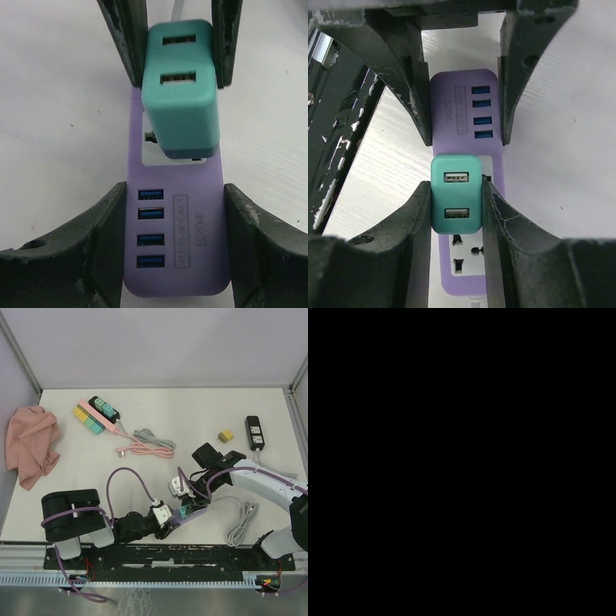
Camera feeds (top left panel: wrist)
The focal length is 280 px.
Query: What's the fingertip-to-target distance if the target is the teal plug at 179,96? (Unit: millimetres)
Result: Approx. 70 millimetres.
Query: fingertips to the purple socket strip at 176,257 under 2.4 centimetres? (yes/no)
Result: No.
